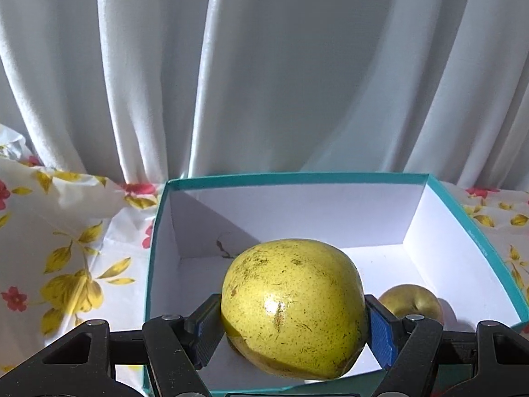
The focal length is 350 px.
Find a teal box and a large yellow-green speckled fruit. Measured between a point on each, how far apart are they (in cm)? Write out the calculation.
Teal box: pixel (482, 243), depth ~ 28.8 cm
Large yellow-green speckled fruit: pixel (294, 308), depth ~ 11.1 cm
Offset across the image ~ 17.9 cm
Depth offset = 28.8 - 11.1 = 17.7 cm
Total distance = sqrt(offset across the image**2 + depth offset**2) = sqrt(17.9**2 + 17.7**2) = 25.2 cm
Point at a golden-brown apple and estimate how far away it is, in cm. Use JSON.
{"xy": [413, 303], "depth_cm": 28.7}
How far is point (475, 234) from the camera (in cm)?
29.6
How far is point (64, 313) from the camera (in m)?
0.298
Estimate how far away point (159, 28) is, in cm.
33.0
